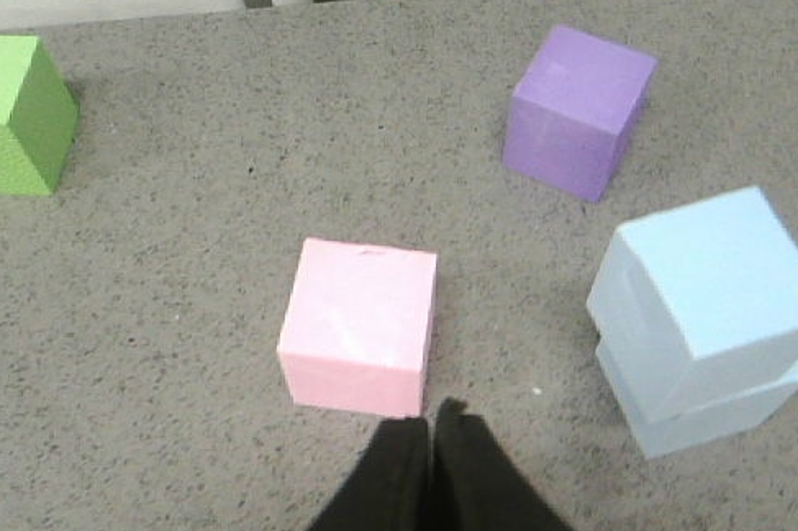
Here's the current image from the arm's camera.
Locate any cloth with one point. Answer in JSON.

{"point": null}

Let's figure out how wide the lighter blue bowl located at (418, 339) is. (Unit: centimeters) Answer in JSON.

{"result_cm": null}

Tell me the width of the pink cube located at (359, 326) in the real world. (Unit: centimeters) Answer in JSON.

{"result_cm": 6.3}

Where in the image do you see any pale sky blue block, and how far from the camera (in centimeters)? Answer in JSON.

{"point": [715, 290], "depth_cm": 28.2}

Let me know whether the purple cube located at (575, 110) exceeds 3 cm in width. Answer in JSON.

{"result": true}

